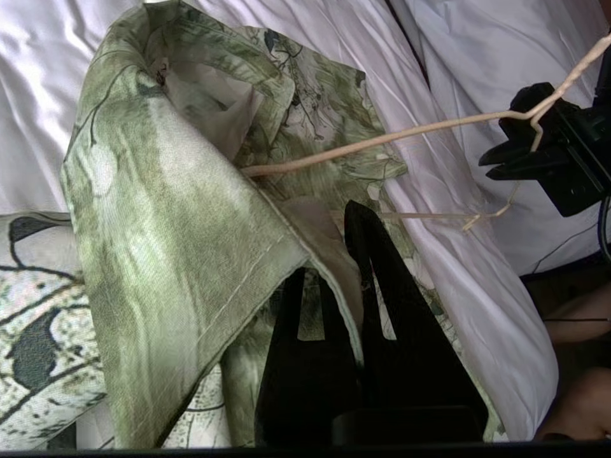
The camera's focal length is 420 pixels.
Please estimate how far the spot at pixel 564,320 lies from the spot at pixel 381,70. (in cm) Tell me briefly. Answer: Close to 117.4 centimetres.
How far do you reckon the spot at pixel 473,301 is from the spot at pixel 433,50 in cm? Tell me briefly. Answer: Estimated: 90.9 centimetres.
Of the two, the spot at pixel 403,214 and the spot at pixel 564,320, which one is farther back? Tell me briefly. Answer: Looks like the spot at pixel 564,320.
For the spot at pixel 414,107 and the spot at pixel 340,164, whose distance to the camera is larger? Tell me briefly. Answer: The more distant is the spot at pixel 414,107.
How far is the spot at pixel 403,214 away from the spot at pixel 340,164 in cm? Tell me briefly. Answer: Approximately 10.7 centimetres.
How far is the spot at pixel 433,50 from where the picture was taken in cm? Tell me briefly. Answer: About 118.5 centimetres.
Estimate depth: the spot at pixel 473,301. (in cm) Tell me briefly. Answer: About 51.8 centimetres.
